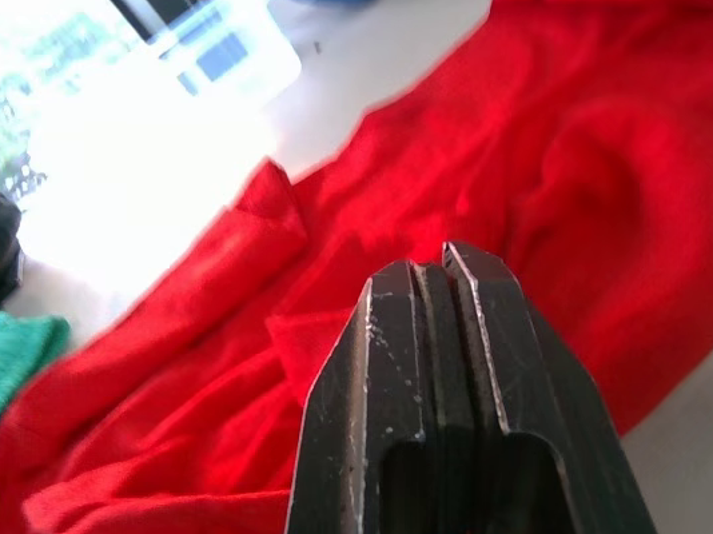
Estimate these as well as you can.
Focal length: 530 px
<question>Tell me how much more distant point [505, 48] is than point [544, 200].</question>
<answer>88 mm</answer>
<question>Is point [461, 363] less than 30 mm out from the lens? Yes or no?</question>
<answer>no</answer>
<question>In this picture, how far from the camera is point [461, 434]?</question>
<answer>59 mm</answer>
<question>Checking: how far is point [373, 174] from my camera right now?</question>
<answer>211 mm</answer>
